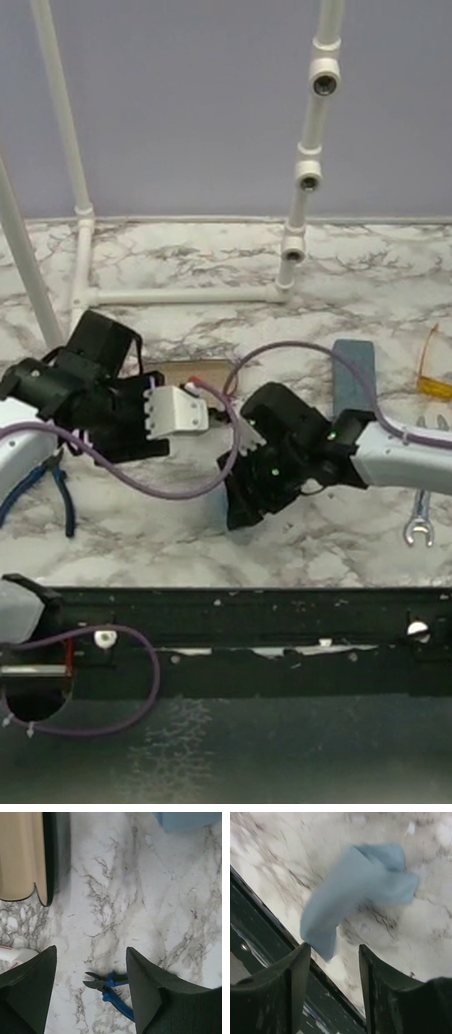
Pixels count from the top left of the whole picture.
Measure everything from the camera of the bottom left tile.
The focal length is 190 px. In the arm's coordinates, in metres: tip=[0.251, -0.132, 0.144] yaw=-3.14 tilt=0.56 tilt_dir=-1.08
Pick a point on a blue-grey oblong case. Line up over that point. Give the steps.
Blue-grey oblong case: pixel (187, 819)
Spot straight below the gripper: (120, 908)
Gap right in the image ≈ 0.071 m
Gap up in the image ≈ 0.109 m
Image right, in the arm's axes = (cos(yaw), sin(yaw)) = (cos(-3.14), sin(-3.14)) = (-1.000, -0.002)
Image up, in the arm's axes = (-sin(yaw), cos(yaw)) = (0.002, -1.000)
Move = gap right × image right + gap up × image up = 0.071 × (-1.000, -0.002) + 0.109 × (0.002, -1.000) = (-0.071, -0.109) m
Goal = tip + move = (0.251, -0.132) + (-0.071, -0.109) = (0.180, -0.241) m
Distance to move = √((-0.071)² + (-0.109)²) = 0.130 m
Lined up to begin with (within 0.02 m)? 0.130 ≥ 0.02, so no
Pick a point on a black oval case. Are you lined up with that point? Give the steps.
Black oval case: pixel (18, 854)
Spot straight below the gripper: (120, 908)
Gap right in the image ≈ -0.147 m
Gap up in the image ≈ 0.071 m
Image right, in the arm's axes = (cos(yaw), sin(yaw)) = (cos(-3.14), sin(-3.14)) = (-1.000, -0.002)
Image up, in the arm's axes = (-sin(yaw), cos(yaw)) = (0.002, -1.000)
Move = gap right × image right + gap up × image up = -0.147 × (-1.000, -0.002) + 0.071 × (0.002, -1.000) = (0.147, -0.071) m
Goal = tip + move = (0.251, -0.132) + (0.147, -0.071) = (0.398, -0.203) m
Distance to move = √(0.147² + (-0.071)²) = 0.163 m
Lined up (within 0.02 m)? 0.163 ≥ 0.02, so no
